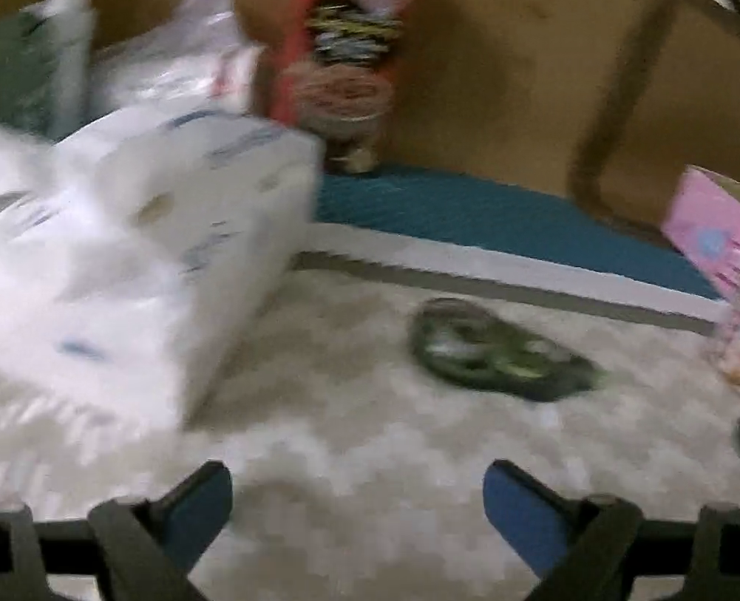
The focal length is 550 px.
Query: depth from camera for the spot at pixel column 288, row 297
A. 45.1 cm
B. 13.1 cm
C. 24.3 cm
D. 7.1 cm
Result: C. 24.3 cm
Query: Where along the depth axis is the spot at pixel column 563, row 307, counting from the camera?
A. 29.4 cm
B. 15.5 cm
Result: A. 29.4 cm
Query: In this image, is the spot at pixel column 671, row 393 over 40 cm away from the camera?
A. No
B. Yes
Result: A. No
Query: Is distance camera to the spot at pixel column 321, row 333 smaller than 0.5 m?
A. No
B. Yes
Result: B. Yes
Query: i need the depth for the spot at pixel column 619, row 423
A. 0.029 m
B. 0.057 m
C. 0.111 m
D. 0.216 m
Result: D. 0.216 m
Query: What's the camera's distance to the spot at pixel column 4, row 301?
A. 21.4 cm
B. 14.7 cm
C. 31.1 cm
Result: B. 14.7 cm
